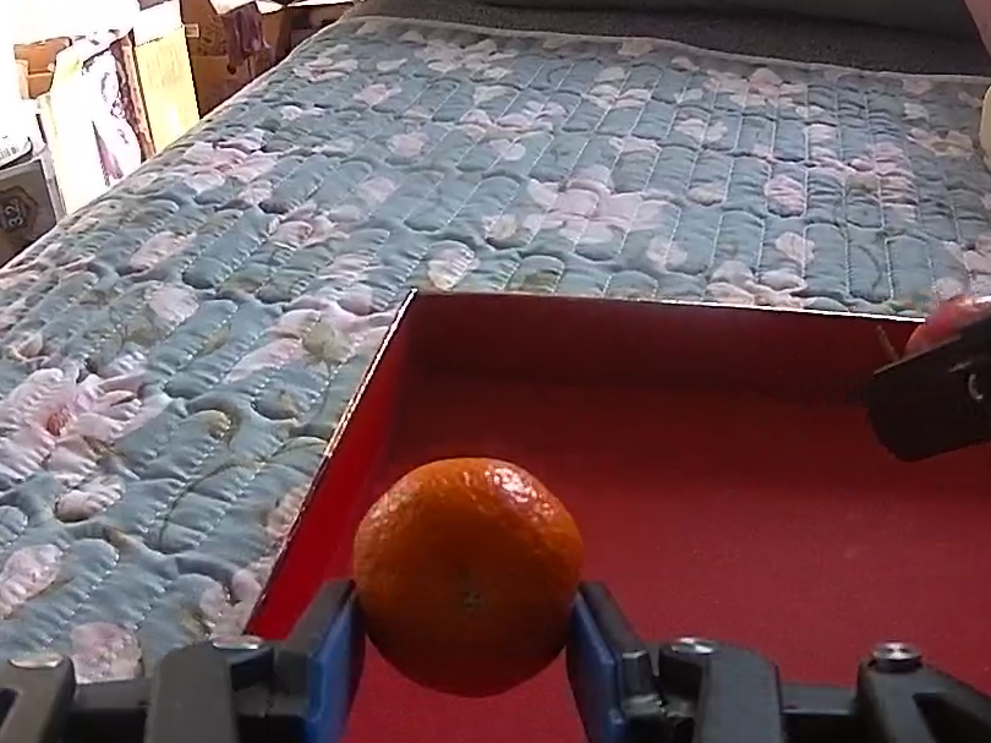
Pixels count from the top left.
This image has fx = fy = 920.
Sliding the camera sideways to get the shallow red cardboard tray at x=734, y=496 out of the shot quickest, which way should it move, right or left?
left
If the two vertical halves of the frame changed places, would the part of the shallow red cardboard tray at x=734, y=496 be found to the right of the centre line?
no
